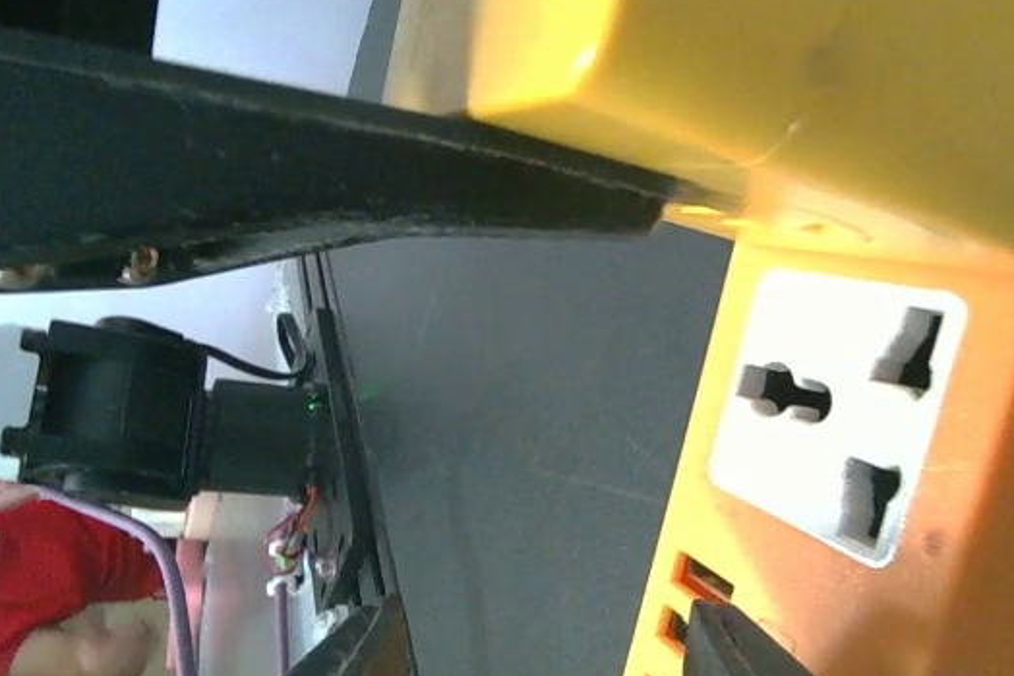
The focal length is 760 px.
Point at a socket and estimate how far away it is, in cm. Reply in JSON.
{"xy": [846, 361], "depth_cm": 9.8}
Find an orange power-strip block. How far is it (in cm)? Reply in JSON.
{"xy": [949, 642], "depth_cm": 8.3}
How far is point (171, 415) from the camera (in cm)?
38.0
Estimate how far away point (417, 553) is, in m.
0.31
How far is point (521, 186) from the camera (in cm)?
6.8
